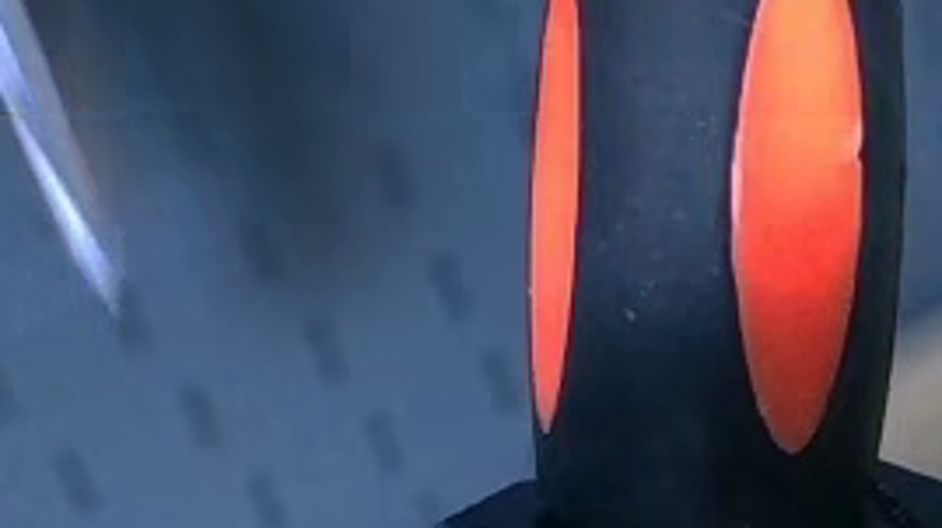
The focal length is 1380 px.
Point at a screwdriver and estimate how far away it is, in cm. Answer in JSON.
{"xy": [719, 85], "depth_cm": 8.4}
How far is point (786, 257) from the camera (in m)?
0.08
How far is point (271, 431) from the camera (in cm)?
26.9
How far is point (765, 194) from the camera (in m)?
0.08
